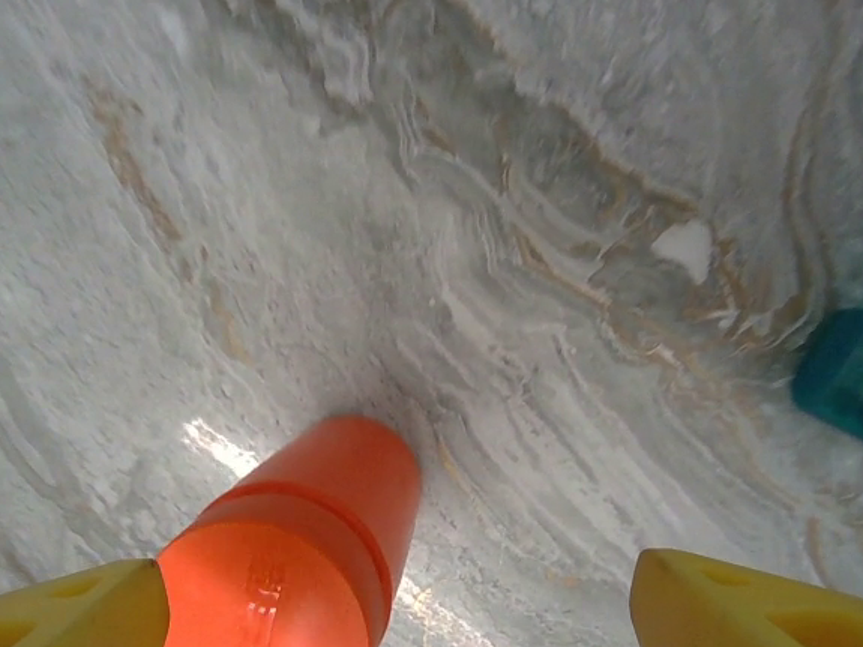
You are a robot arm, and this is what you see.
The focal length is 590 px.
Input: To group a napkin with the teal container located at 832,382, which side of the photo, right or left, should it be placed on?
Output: right
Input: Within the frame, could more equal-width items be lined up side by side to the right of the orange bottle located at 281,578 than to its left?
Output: yes
